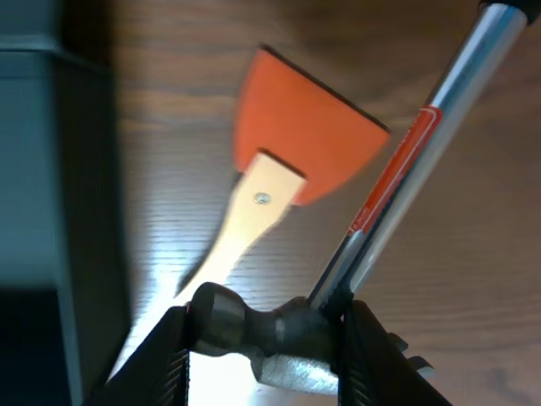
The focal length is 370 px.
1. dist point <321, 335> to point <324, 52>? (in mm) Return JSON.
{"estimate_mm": 187}
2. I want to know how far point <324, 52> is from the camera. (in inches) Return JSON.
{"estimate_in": 9.1}
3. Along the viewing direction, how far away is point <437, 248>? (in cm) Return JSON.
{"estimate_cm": 26.6}
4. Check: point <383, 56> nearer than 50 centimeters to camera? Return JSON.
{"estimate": true}
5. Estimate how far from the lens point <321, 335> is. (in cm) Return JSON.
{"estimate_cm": 9.4}
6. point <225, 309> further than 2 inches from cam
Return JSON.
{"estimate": true}
